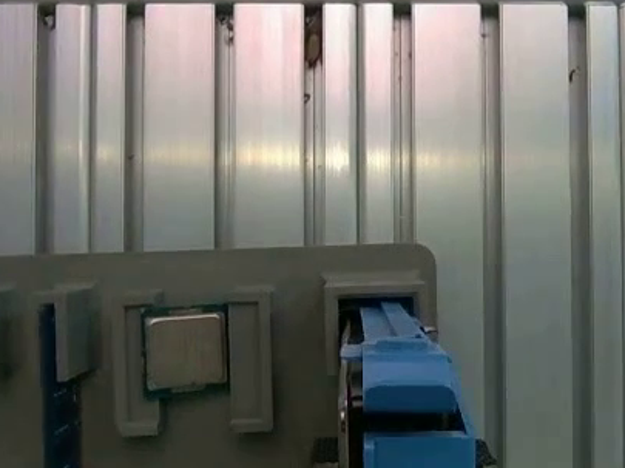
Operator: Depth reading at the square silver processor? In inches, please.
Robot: Roughly 10.0 in from the viewpoint.
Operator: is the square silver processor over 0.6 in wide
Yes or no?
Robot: Yes.
